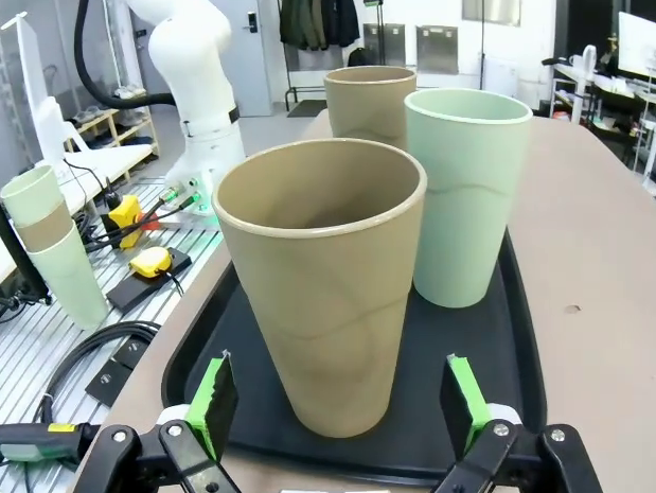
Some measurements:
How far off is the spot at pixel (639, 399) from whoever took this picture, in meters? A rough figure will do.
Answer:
0.20
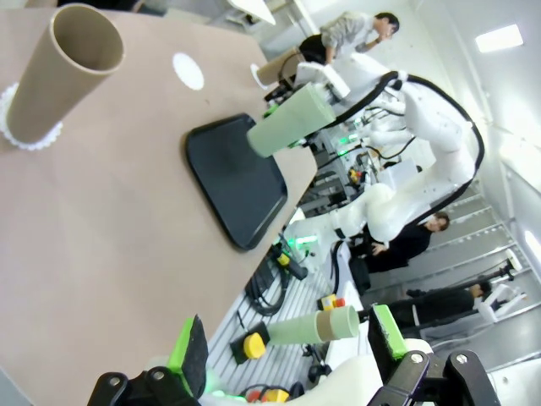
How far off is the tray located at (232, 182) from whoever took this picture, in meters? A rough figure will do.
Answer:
0.65
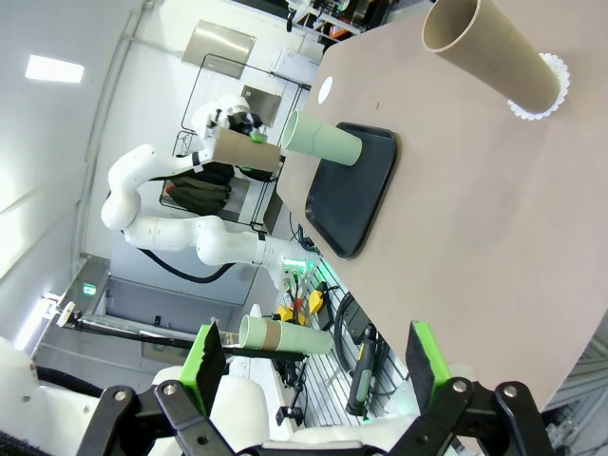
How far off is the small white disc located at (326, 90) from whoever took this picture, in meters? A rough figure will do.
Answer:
1.04
